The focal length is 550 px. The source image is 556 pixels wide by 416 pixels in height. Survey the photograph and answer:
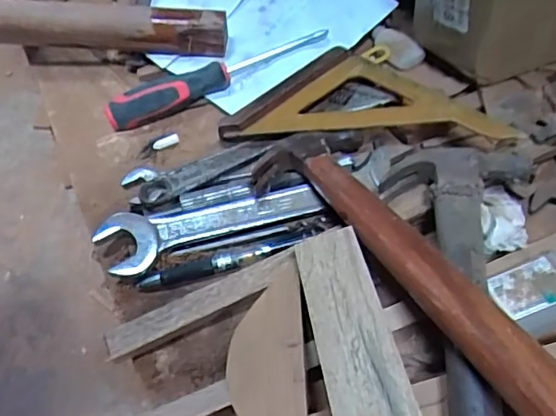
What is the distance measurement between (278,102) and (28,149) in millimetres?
1215

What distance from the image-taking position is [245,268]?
1.248 ft

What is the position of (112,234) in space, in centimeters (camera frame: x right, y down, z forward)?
(-12.3, 2.0, 40.7)

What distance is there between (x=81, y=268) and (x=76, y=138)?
785 mm

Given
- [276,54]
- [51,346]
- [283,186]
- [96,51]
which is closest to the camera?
[283,186]

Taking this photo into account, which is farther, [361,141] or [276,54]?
[276,54]

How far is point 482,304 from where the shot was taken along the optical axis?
0.899 ft

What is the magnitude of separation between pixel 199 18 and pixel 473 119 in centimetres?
26.0

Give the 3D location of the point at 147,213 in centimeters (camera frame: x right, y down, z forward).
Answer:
(-10.2, 0.4, 42.7)

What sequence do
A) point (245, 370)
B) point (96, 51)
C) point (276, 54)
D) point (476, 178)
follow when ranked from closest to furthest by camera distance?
point (245, 370)
point (476, 178)
point (276, 54)
point (96, 51)

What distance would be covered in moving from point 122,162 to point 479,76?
12.26 inches

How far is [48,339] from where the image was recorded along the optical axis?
1099 mm

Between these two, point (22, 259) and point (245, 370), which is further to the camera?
point (22, 259)

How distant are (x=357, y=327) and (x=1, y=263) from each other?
1.19 metres

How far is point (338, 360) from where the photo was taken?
0.924 ft

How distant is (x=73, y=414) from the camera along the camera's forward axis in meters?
1.05

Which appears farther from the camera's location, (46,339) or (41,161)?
(41,161)

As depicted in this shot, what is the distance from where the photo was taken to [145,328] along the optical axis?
14.17 inches

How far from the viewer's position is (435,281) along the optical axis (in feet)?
0.96

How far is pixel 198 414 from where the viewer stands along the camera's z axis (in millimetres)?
320

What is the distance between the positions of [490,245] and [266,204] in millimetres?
160

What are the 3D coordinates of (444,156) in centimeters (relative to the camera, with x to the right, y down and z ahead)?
(11.5, -3.6, 37.9)

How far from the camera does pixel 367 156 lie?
0.43 m
